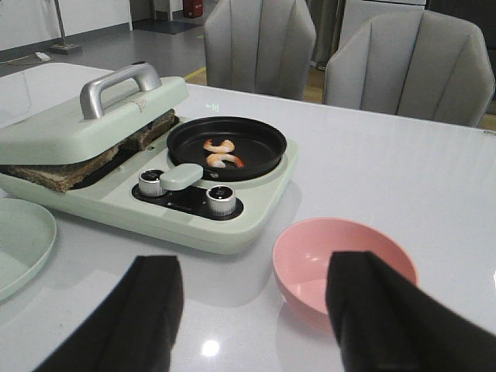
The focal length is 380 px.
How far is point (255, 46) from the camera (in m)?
1.76
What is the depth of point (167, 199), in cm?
42.7
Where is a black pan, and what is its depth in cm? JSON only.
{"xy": [259, 142], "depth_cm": 56.5}
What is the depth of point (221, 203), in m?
0.40
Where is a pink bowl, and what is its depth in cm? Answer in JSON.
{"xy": [304, 248], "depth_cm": 40.6}
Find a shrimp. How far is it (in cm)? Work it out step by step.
Location: (214, 159)
Edge pixels: (206, 160), (242, 160)
Apparent size = 242 - 206 = 36 px
Actual size ≈ 4.7 cm
Depth = focal length * actual size / apparent size = 380 * 4.7 / 36 = 49.6 cm
